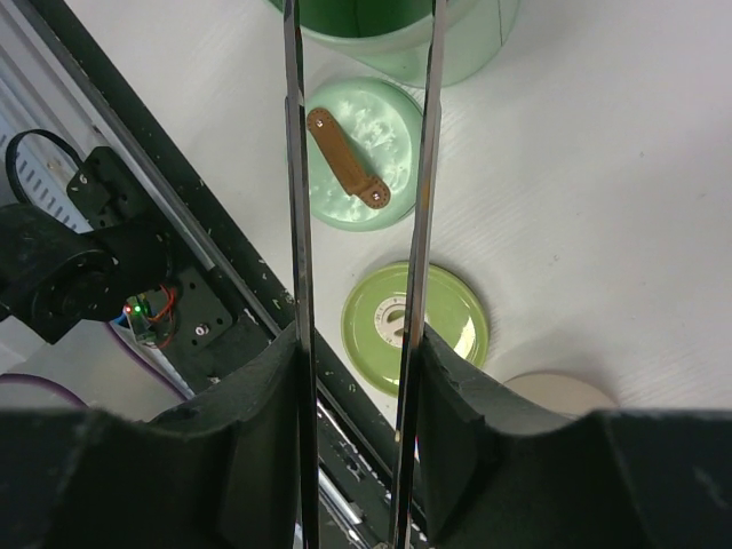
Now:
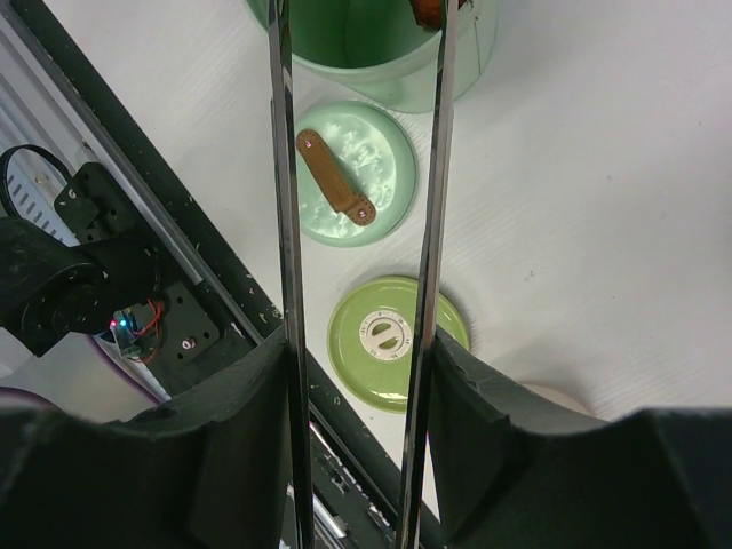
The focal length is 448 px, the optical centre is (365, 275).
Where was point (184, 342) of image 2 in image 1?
[198, 328]
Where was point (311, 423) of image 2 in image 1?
[327, 412]
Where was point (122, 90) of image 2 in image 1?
[130, 72]
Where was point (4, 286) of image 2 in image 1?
[13, 274]
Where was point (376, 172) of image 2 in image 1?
[391, 152]
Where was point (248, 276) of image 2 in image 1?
[261, 261]
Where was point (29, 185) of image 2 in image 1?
[41, 171]
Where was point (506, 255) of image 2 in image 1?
[528, 239]
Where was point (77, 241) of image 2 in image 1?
[89, 227]
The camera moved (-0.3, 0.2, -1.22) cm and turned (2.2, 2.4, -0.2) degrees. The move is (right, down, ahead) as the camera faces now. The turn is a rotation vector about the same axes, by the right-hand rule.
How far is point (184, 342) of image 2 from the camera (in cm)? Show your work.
Match in image 1: (198, 328)
Lens distortion: small
Without the rotation = (198, 328) rotated by (-2.2, -2.4, 0.2) degrees = (175, 346)
Shift in x = 175 − 184 = -9 px, too small to triangulate
Estimated depth ≈ 41.1 cm
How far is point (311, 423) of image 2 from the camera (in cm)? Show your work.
Match in image 1: (327, 412)
Lens distortion: small
Without the rotation = (327, 412) rotated by (-2.2, -2.4, 0.2) degrees = (307, 432)
Shift in y = 432 − 423 = 9 px, too small to triangulate
Estimated depth ≈ 40.8 cm
